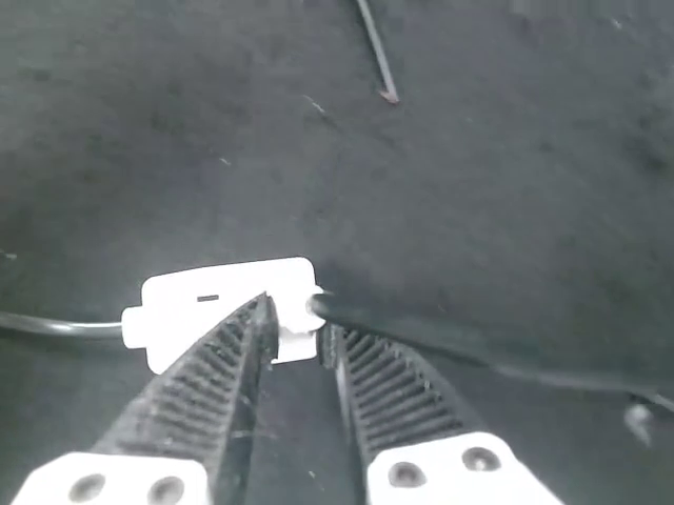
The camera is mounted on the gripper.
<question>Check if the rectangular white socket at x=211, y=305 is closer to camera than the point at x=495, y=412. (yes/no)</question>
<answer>yes</answer>
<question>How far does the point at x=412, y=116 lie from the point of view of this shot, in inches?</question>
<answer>6.7</answer>
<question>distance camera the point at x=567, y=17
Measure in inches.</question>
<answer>7.0</answer>
